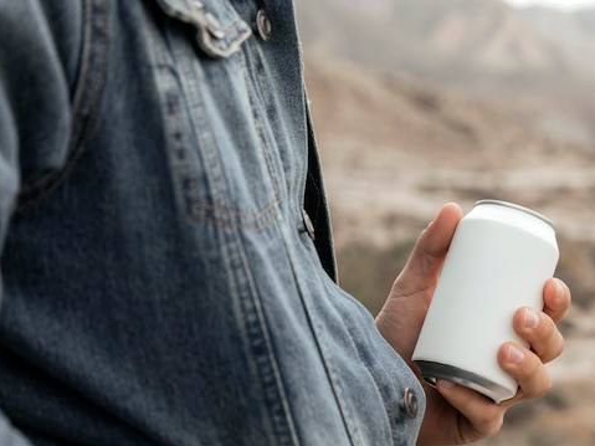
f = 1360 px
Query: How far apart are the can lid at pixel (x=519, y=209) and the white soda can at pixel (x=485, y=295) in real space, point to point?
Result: About 65 millimetres.
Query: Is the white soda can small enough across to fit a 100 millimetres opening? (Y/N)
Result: Y
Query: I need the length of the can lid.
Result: I'd guess 53 millimetres.
